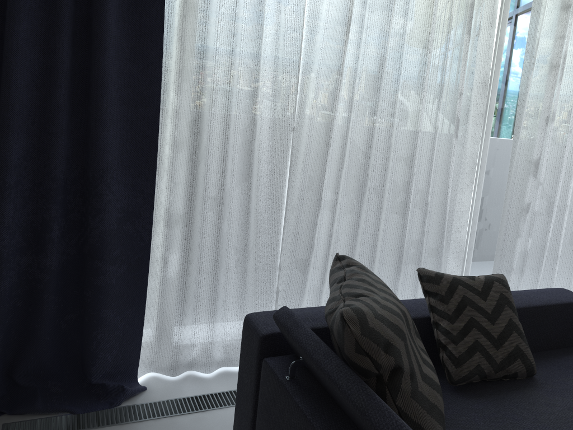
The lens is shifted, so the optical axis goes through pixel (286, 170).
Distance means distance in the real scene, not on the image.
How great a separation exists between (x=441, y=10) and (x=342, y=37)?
63 centimetres

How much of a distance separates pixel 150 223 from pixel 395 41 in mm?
1408

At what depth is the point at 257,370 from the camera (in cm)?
158

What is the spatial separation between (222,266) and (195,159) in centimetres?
50

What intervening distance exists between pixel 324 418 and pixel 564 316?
1.42m

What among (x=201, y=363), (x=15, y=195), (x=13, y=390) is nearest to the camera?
(x=15, y=195)

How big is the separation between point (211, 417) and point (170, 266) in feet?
2.02

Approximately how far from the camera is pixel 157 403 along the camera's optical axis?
1961 mm

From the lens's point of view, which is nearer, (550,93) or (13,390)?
(13,390)

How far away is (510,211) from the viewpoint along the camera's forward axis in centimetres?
280

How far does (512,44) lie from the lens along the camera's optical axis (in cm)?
288

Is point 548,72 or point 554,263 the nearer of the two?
point 548,72

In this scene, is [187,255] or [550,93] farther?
[550,93]

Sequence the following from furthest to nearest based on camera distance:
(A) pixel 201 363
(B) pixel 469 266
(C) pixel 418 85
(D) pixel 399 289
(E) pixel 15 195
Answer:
(B) pixel 469 266, (D) pixel 399 289, (C) pixel 418 85, (A) pixel 201 363, (E) pixel 15 195

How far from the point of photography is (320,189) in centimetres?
226

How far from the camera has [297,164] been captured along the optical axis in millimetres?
2249

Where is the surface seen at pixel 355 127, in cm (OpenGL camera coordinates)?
(33, 21, -238)

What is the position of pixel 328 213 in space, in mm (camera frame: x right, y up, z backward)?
(201, -201, -2354)

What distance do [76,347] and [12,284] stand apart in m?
0.38

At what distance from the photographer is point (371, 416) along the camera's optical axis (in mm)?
1043

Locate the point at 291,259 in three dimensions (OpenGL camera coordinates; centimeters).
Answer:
(2, -42, -233)

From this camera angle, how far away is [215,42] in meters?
2.05

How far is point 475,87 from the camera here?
261 cm
